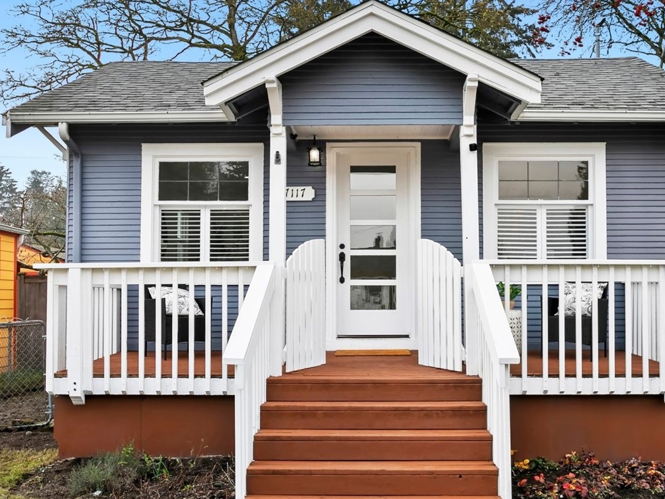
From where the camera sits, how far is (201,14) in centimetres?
1502

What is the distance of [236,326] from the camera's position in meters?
4.02

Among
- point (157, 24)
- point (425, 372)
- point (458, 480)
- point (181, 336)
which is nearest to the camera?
point (458, 480)

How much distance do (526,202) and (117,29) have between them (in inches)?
479

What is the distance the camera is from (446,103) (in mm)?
5103

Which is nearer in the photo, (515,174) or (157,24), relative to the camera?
(515,174)

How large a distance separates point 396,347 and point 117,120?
3595 mm

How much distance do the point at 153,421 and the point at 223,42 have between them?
39.8 ft

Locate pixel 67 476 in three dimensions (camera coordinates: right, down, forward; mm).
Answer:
(-1968, 1689, 4746)

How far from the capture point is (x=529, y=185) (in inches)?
250

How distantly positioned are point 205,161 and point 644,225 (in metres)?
4.69

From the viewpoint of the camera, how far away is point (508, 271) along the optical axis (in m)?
4.67

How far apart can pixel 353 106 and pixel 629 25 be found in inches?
397

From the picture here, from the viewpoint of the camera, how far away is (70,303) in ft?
15.9

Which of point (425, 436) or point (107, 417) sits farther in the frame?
point (107, 417)

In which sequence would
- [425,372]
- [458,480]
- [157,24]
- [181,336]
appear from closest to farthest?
[458,480], [425,372], [181,336], [157,24]

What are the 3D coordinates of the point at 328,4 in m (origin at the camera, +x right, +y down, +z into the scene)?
(-0.08, -5.89, 14.71)

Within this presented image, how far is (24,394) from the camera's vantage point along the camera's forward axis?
879 cm

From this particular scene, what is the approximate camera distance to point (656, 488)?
4.07 m

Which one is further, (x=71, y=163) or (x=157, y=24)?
(x=157, y=24)

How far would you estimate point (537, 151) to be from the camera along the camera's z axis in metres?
6.30

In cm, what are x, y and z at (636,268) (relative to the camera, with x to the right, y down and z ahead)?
(234, 15, 456)

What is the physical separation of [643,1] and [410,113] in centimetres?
955
